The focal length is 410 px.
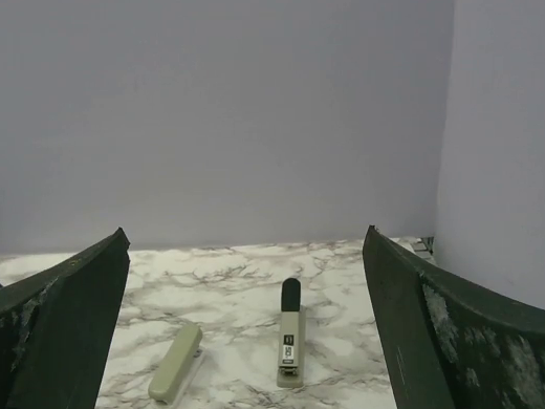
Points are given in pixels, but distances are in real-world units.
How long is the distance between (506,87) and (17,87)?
30.52 inches

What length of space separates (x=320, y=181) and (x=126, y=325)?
417 mm

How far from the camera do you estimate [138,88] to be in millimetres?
702

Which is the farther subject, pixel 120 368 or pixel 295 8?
pixel 295 8

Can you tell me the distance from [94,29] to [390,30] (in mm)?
487

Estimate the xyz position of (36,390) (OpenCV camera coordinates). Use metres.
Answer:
(-0.051, 0.040, 0.089)

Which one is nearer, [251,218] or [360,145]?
[360,145]

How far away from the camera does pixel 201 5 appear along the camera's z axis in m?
0.645

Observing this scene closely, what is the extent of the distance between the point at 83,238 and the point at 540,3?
2.750 feet

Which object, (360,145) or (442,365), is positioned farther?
(360,145)

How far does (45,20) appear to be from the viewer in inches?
25.64

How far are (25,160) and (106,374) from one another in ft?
1.478

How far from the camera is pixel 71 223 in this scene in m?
0.818

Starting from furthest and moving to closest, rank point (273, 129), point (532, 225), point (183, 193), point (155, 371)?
point (183, 193), point (273, 129), point (155, 371), point (532, 225)

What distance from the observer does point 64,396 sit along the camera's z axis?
0.331 ft

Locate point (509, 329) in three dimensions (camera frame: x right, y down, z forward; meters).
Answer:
(0.037, 0.020, 0.066)

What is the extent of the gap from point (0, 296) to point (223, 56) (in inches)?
25.49

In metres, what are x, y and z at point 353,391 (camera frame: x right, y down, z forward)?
(0.097, 0.224, 0.502)

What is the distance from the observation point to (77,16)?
2.130 ft

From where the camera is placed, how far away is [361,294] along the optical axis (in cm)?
66.8

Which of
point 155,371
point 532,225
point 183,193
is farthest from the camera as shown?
point 183,193

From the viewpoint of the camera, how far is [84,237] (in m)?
0.832

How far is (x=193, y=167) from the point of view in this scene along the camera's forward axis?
767 millimetres
